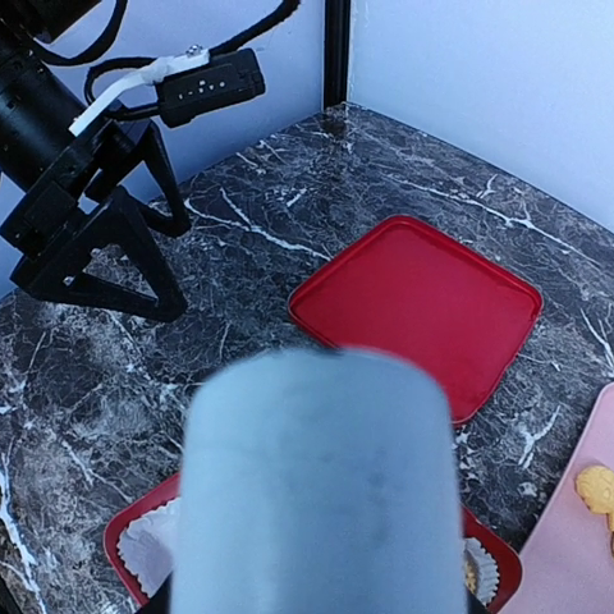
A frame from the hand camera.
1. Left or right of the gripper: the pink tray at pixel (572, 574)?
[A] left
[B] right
[B]
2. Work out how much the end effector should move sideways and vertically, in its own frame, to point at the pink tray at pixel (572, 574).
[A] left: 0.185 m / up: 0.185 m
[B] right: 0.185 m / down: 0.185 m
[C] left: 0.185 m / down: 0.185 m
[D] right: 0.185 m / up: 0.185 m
[B]
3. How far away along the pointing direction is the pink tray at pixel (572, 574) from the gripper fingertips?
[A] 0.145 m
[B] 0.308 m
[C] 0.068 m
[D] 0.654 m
[C]
